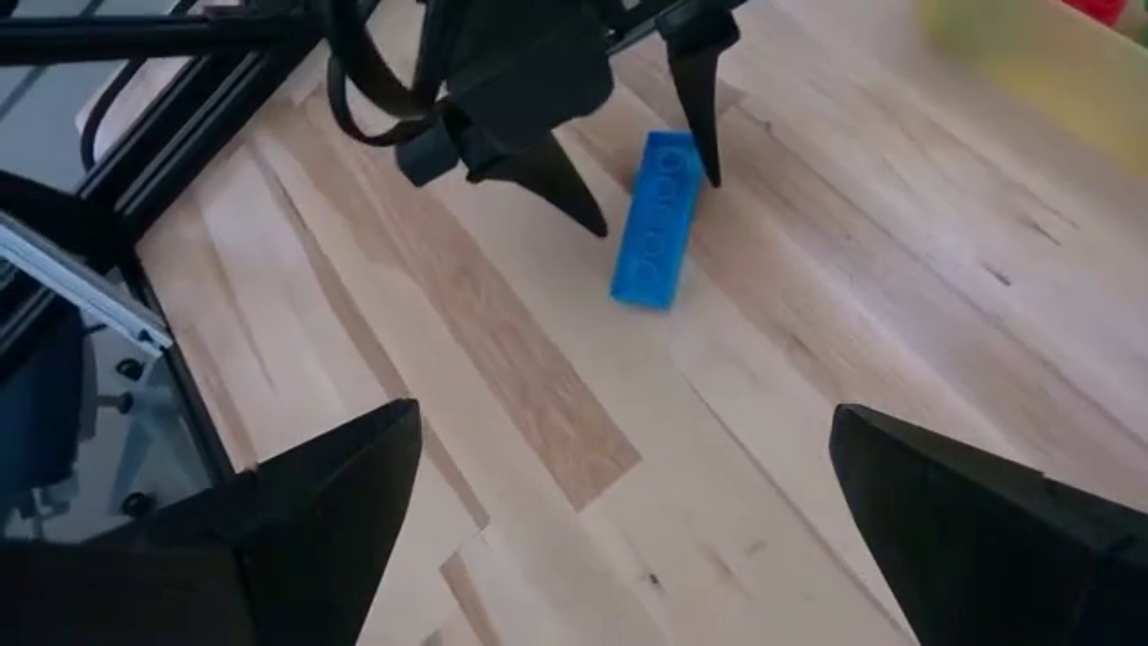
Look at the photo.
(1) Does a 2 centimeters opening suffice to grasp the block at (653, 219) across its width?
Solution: No.
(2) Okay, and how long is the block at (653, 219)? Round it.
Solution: 10 centimeters.
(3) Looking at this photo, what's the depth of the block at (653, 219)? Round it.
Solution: 31 centimeters.
